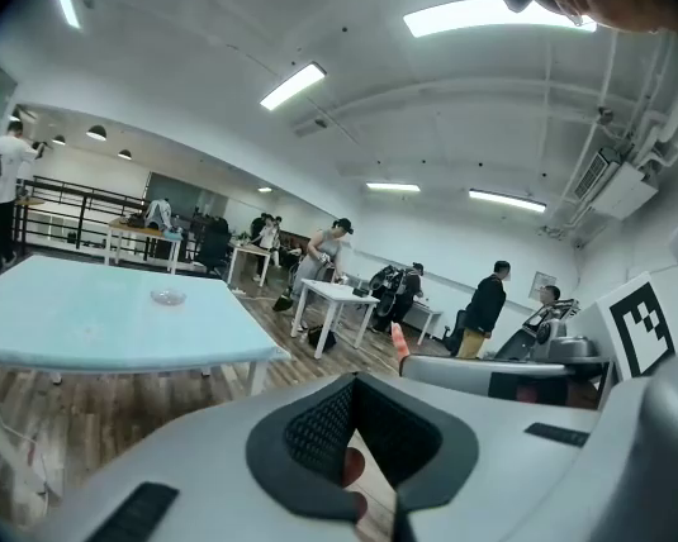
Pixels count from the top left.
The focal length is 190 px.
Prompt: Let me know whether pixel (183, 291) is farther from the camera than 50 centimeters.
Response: Yes.

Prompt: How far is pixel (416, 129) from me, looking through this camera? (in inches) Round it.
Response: I'd say 94 inches.

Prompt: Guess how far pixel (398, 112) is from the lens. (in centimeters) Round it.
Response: About 217 centimeters.

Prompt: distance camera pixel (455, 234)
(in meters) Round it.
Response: Somewhere near 3.65 meters.

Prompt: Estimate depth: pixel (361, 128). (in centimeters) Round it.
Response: It's about 282 centimeters away.

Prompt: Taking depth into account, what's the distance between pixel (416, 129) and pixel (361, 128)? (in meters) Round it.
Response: Roughly 0.92 meters in a straight line.

